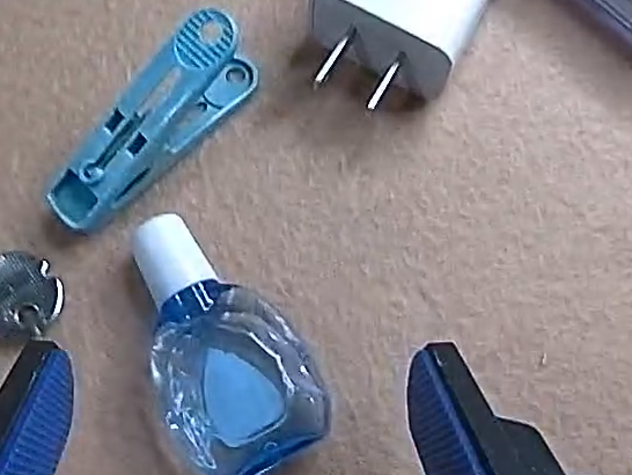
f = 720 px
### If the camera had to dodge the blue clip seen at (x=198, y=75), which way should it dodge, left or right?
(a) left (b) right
b

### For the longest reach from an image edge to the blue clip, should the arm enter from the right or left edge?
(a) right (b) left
a

